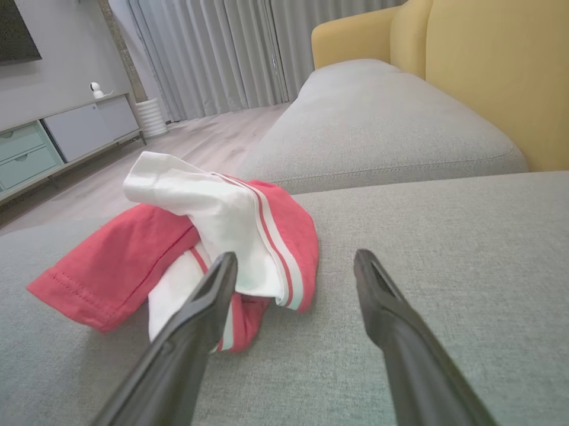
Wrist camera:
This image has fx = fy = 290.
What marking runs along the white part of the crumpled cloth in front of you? Thin red stripes run along it near its edge.
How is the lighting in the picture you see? Soft and fairly bright
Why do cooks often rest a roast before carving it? Resting lets the juices settle so that less runs out when the meat is cut.
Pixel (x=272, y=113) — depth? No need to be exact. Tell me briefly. Pixel (x=272, y=113) has a depth from the camera of 305 cm.
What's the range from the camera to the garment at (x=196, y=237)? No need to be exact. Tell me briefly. The garment at (x=196, y=237) appears at a camera distance of 19 cm.
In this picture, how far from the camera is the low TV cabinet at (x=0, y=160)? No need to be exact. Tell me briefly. The distance from the camera to the low TV cabinet at (x=0, y=160) is 171 cm.
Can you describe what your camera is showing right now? A crumpled red and white piece of fabric lies on a grey upholstered surface in front of two dark gripper fingers, with a yellow and grey sofa, curtains and a low cabinet behind.
